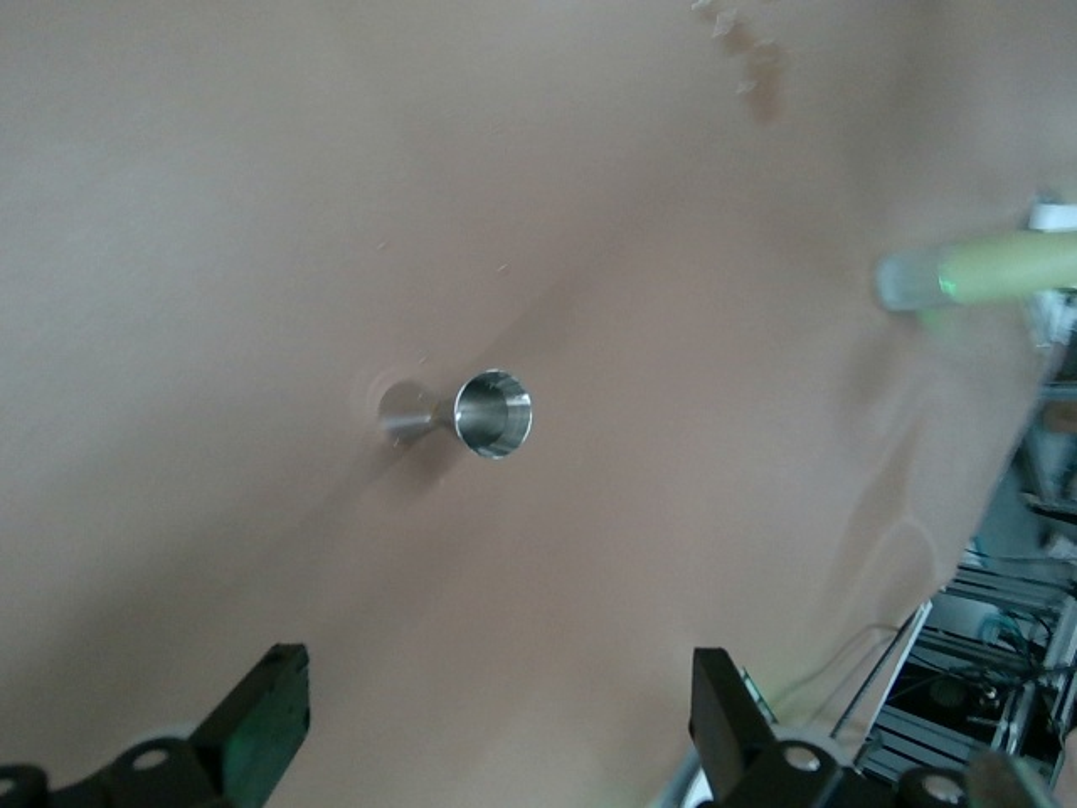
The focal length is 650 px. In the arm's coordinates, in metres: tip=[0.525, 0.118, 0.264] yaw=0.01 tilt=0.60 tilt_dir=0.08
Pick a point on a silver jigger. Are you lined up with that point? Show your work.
Silver jigger: pixel (488, 413)
Going straight down, the gripper lands at: (271, 500)
Offset right in the image ≈ 0.095 m
Offset up in the image ≈ 0.051 m
Image right, in the arm's axes = (cos(yaw), sin(yaw)) = (cos(0.01), sin(0.01)) = (1.000, 0.010)
Image up, in the arm's axes = (-sin(yaw), cos(yaw)) = (-0.010, 1.000)
Move = offset right * image right + offset up * image up = 0.095 * (1.000, 0.010) + 0.051 * (-0.010, 1.000) = (0.094, 0.052) m
New position = tip + move = (0.525, 0.118) + (0.094, 0.052) = (0.619, 0.170) m
Length of the move = sqrt(0.094^2 + 0.052^2) = 0.107 m
Lined up (within 0.02 m)? 0.107 >= 0.02, so no
